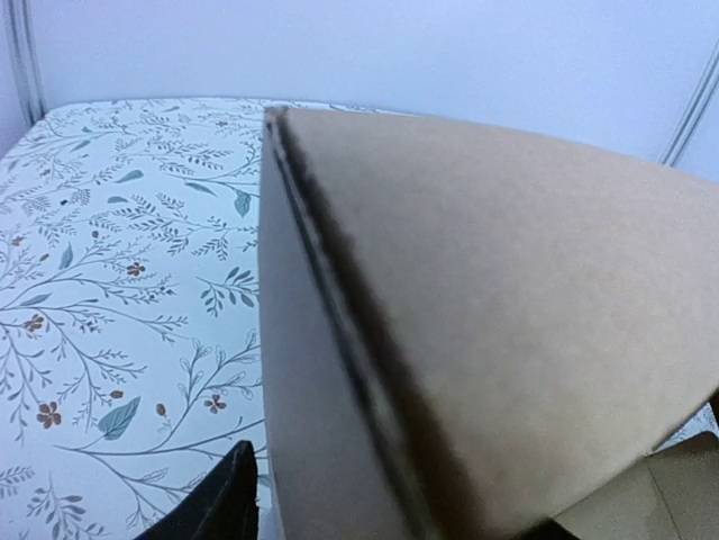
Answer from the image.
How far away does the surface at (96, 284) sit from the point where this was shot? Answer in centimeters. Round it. about 24 cm
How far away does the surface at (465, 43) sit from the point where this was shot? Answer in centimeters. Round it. about 47 cm
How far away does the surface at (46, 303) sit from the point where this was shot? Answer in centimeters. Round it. about 22 cm
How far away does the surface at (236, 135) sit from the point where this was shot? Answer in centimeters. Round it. about 42 cm
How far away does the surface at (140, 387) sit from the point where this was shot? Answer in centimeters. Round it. about 20 cm
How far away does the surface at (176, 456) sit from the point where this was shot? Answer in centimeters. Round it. about 18 cm
